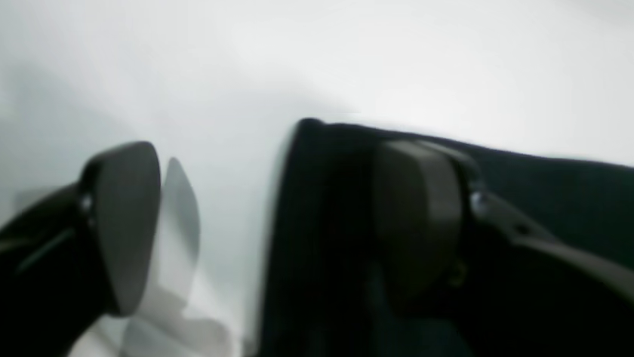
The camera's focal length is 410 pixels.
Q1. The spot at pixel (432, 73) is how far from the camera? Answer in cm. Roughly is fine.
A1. 13 cm.

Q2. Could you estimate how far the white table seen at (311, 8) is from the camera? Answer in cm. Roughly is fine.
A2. 13 cm.

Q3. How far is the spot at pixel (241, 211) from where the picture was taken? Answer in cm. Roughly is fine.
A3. 13 cm.

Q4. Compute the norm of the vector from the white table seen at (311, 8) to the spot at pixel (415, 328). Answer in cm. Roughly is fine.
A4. 11 cm.

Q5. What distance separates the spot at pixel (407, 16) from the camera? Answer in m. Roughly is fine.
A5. 0.14 m.

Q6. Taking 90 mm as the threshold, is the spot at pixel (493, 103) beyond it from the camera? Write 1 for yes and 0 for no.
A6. 1

